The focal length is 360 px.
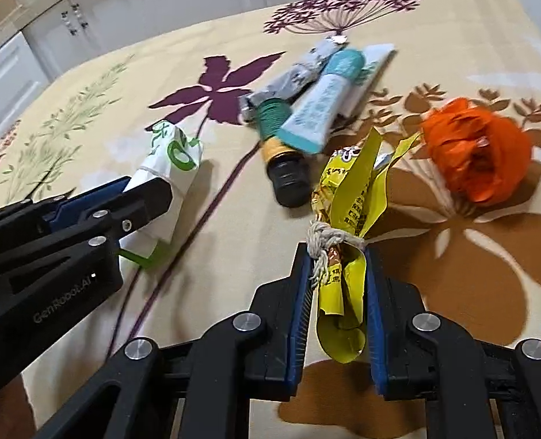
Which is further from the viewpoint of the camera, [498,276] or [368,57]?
[368,57]

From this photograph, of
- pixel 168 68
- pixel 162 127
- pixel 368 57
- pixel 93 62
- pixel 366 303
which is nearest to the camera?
pixel 366 303

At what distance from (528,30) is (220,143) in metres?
0.258

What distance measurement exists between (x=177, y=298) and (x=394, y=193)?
0.120 m

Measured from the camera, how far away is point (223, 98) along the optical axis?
0.885ft

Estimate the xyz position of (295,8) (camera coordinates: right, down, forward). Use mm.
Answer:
(20, -233, 344)

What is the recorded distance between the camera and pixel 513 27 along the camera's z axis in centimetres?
20.3

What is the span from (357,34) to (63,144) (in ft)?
1.073

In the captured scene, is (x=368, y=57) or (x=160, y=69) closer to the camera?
(x=368, y=57)

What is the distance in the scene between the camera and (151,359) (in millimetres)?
73

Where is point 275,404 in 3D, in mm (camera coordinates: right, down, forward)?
(-1, 74, 127)

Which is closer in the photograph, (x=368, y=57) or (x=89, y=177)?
(x=368, y=57)

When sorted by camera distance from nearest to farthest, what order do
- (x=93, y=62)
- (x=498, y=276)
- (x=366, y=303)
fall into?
(x=366, y=303) → (x=498, y=276) → (x=93, y=62)

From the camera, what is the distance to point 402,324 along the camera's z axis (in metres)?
0.080

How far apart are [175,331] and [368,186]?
11.4 cm

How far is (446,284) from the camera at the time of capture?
129mm

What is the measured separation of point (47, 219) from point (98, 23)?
1.360 meters

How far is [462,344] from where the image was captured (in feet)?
0.221

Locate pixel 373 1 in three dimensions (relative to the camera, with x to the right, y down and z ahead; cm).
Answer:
(9.8, -22.1, 29.9)

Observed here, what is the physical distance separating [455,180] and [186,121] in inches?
8.14

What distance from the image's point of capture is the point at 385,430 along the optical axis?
10.7cm

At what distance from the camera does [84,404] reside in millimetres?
60

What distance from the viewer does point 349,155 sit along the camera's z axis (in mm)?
130
